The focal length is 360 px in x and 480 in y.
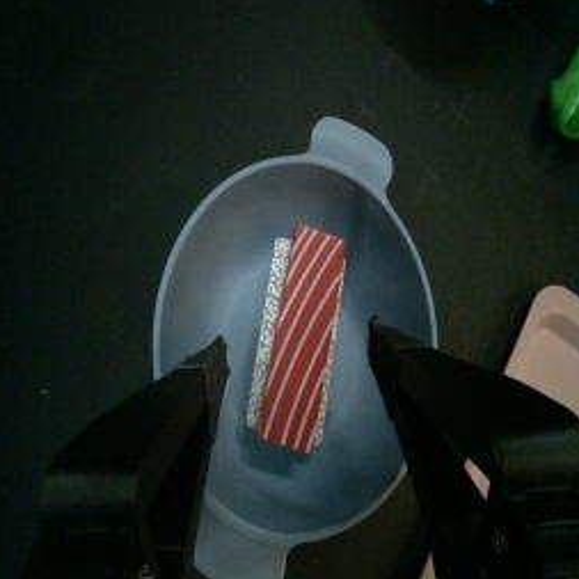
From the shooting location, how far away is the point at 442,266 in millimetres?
209

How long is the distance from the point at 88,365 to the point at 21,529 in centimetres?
6.4

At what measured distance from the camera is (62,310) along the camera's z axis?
0.611ft

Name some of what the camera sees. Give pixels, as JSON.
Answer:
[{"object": "salmon sushi", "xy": [298, 335]}, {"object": "light blue bowl", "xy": [298, 362]}]

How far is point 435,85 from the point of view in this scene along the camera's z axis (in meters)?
0.222

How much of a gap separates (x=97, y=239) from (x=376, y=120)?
16.7 cm

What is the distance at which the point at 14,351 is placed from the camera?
0.182 m

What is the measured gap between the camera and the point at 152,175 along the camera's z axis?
19.9 cm

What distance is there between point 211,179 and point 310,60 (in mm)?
81

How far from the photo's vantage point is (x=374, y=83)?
0.217 meters

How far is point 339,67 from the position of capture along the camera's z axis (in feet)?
0.708

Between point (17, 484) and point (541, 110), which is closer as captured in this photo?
point (17, 484)

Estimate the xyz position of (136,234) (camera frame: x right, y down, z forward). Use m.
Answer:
(-0.083, -0.022, 0.194)

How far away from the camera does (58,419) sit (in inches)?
7.06

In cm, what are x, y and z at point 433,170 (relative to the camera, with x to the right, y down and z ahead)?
(8.7, -5.4, 21.6)

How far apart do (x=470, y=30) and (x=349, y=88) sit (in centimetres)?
9.0
